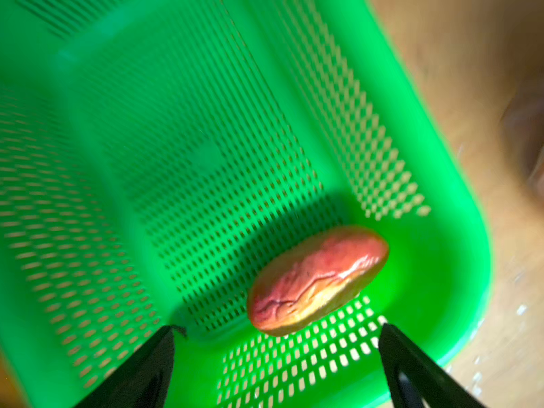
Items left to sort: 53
<question>Which is the more faraway one, point (333, 256) or the green basket at (450, 247)?</question>
<answer>Point (333, 256) is farther.</answer>
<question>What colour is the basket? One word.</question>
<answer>Green</answer>
<question>For this image, determine the depth of point (67, 210). Give it in millimeters.</question>
<answer>Close to 189 millimeters.</answer>
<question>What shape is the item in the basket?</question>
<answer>It is an elongated oval with rounded ends.</answer>
<question>Is point (351, 201) nearer the camera than the mango at (316, 279), or is it the reverse?</question>
<answer>Looks like the mango at (316, 279).</answer>
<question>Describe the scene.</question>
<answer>A green plastic basket with many small holes sits on a brown surface. Inside it is a single shiny, reddish-yellow object that looks like a fruit. Two dark gripper fingers reach in from the bottom edge.</answer>
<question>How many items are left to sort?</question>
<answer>There are 53 items left to sort.</answer>
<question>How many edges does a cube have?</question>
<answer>A cube has 12 edges.</answer>
<question>How far apart are the mango at (316, 279) and the green basket at (450, 247) in real space, point to point (millimeters)?</question>
<answer>83 millimeters or so.</answer>
